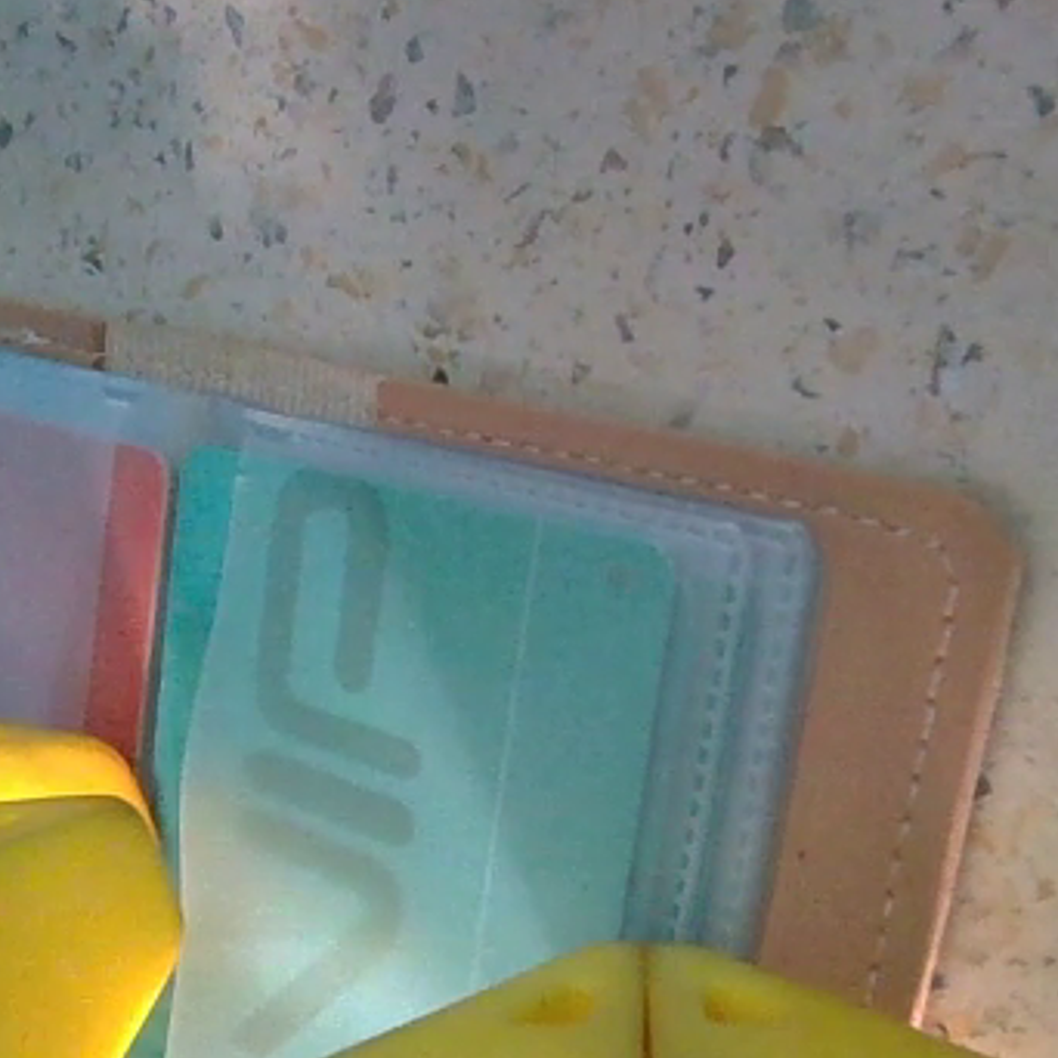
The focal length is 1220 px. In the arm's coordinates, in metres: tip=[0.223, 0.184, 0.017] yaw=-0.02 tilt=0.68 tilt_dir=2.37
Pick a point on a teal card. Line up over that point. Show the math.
Teal card: pixel (474, 734)
Where the gripper would land: (707, 967)
Gap right in the picture ≈ -0.018 m
Gap up in the picture ≈ 0.019 m
Picture right, in the arm's axes = (cos(yaw), sin(yaw)) = (cos(-0.02), sin(-0.02)) = (1.000, -0.020)
Picture up, in the arm's axes = (-sin(yaw), cos(yaw)) = (0.020, 1.000)
Move = gap right * picture right + gap up * picture up = -0.018 * (1.000, -0.020) + 0.019 * (0.020, 1.000) = (-0.018, 0.019) m
Target = tip + move = (0.223, 0.184) + (-0.018, 0.019) = (0.205, 0.203) m
Distance to move = sqrt((-0.018)^2 + 0.019^2) = 0.026 m
Lined up already (within 0.02 m)? 0.026 >= 0.02, so no
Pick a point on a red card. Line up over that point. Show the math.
Red card: pixel (10, 561)
Where the gripper would land: (707, 967)
Gap right in the picture ≈ -0.087 m
Gap up in the picture ≈ 0.034 m
Picture right, in the arm's axes = (cos(yaw), sin(yaw)) = (cos(-0.02), sin(-0.02)) = (1.000, -0.020)
Picture up, in the arm's axes = (-sin(yaw), cos(yaw)) = (0.020, 1.000)
Move = gap right * picture right + gap up * picture up = -0.087 * (1.000, -0.020) + 0.034 * (0.020, 1.000) = (-0.086, 0.036) m
Target = tip + move = (0.223, 0.184) + (-0.086, 0.036) = (0.137, 0.220) m
Distance to move = sqrt((-0.086)^2 + 0.036^2) = 0.093 m
Lined up already (within 0.02 m)? 0.093 >= 0.02, so no
